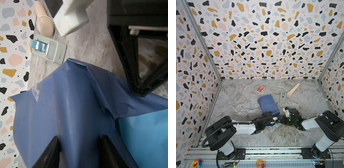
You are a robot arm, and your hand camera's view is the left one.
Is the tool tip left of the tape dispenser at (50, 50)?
no
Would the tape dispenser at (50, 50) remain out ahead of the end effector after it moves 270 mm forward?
no
